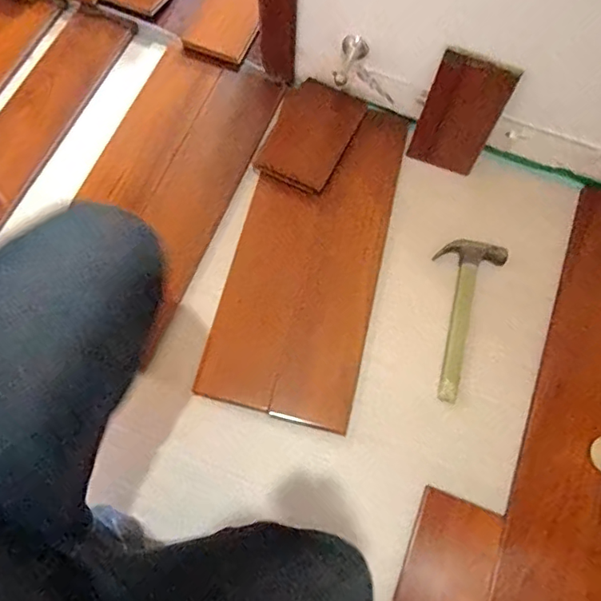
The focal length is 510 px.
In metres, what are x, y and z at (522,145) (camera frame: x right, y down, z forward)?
(0.420, -0.295, 0.966)

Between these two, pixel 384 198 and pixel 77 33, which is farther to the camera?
pixel 77 33

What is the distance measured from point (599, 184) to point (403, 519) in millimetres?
726

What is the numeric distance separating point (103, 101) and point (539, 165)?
0.89 meters

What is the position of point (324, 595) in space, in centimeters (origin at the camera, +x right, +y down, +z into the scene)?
(2.8, 33.6, 58.0)

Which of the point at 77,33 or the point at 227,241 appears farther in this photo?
the point at 77,33

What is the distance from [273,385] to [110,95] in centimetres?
69.1

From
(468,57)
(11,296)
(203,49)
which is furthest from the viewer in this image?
(203,49)

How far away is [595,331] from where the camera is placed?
35.38 inches

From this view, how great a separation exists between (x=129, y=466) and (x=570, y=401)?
0.71 meters

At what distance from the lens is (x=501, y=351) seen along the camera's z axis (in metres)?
0.88

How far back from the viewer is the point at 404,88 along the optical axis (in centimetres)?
98.4

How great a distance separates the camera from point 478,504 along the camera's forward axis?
0.78 m

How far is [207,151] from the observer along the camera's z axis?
98.7cm

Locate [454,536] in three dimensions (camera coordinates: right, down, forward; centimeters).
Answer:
(22.9, 35.1, 75.8)

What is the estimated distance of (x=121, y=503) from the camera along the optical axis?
2.492 ft

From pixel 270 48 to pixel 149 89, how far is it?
0.26 meters

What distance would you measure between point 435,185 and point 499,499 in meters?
0.56

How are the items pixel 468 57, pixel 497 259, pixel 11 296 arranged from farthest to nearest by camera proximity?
pixel 497 259 > pixel 468 57 > pixel 11 296

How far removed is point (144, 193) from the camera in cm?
94.3

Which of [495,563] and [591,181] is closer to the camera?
[495,563]

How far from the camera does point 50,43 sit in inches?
42.17

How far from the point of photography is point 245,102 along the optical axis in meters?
1.02
